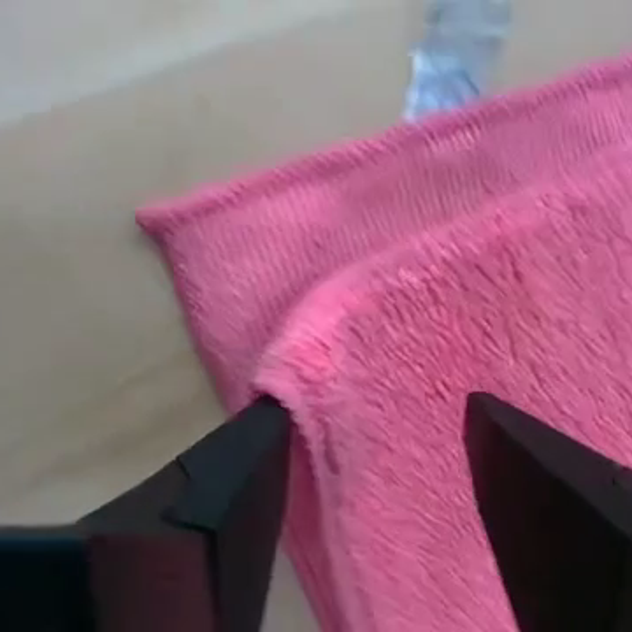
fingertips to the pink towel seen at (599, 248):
7.3 centimeters
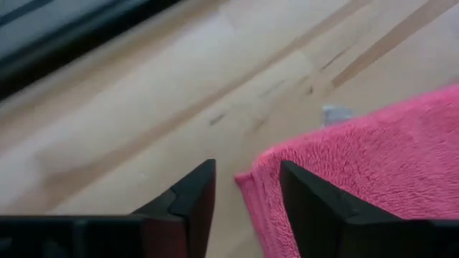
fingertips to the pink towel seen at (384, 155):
10.0 centimeters
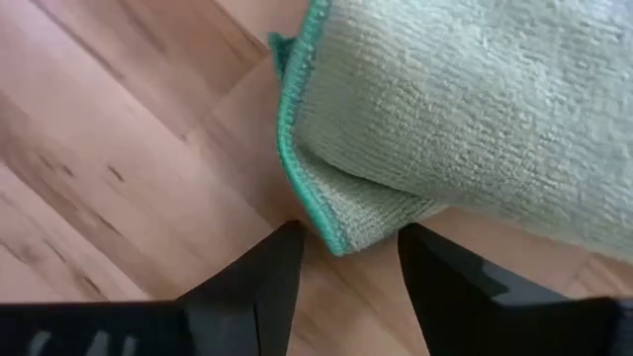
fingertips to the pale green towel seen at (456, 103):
5.4 centimeters
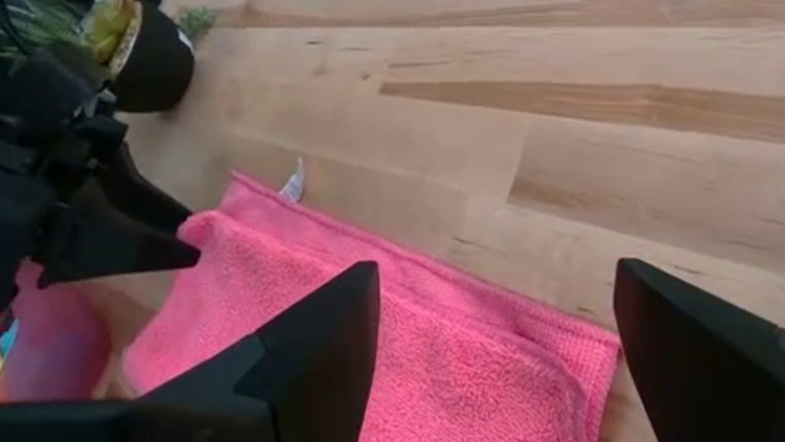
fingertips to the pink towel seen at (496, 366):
13.4 centimeters
